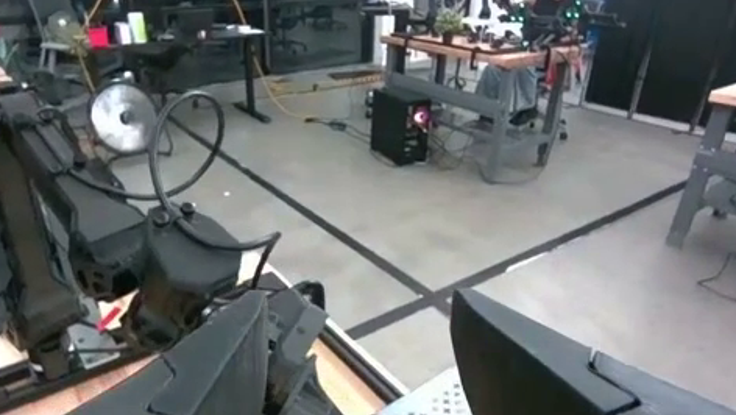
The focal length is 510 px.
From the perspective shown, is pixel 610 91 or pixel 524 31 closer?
pixel 524 31

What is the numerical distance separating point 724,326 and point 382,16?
11.766 ft

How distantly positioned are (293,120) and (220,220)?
6.516 ft

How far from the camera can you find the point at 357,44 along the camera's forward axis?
592.7cm

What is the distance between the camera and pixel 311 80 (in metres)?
5.689

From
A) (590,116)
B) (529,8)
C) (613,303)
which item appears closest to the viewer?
(613,303)

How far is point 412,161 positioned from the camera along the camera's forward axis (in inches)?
150.42

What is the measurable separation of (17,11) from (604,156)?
4.673 m

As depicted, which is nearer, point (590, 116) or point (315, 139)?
point (315, 139)

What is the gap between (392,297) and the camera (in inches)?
92.26

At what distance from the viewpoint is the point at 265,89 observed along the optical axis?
17.437 ft

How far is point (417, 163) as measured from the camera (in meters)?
3.859

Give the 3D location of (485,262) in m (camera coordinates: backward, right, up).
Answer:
(-2.657, 0.596, -0.285)

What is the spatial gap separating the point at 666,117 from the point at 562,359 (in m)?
5.370

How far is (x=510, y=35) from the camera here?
11.852ft

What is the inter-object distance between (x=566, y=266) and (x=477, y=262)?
449mm

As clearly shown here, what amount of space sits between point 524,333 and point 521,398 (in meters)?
0.011

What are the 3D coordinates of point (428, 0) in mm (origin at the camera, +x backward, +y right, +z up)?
(-3689, 414, 1453)

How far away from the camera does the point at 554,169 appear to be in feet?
12.699

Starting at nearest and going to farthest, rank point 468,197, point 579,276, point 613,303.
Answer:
1. point 613,303
2. point 579,276
3. point 468,197

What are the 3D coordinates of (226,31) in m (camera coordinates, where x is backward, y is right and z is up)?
(-4.366, -1.225, 1.517)

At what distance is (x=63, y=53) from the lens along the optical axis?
12.192ft
